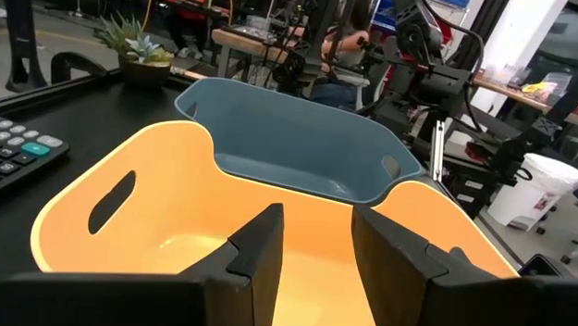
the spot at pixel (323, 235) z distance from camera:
13.0in
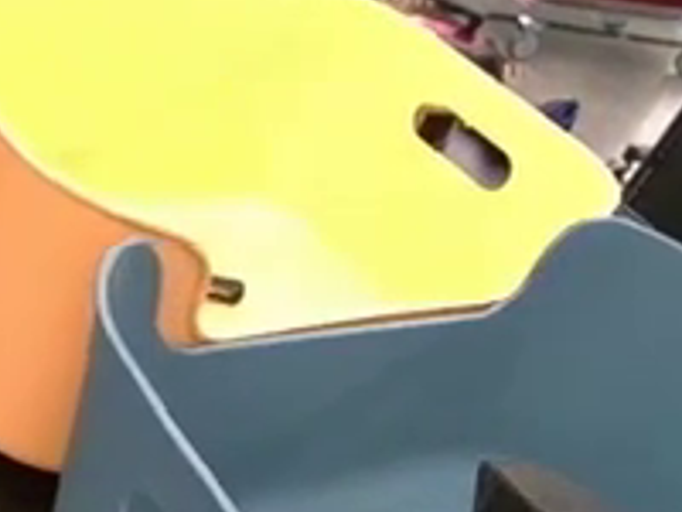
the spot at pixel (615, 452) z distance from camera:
17.7in
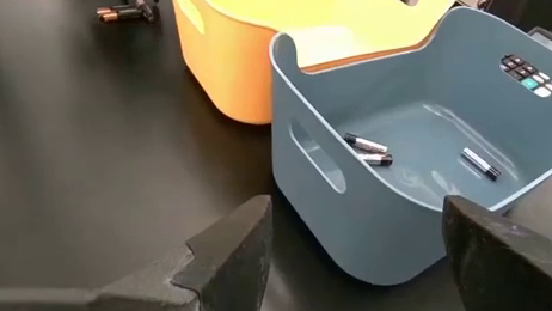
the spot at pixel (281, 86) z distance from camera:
10.0in
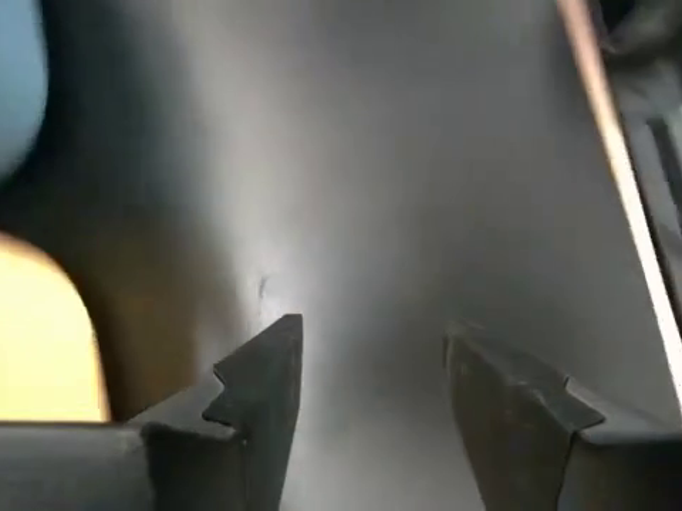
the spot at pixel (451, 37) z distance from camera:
8.4in
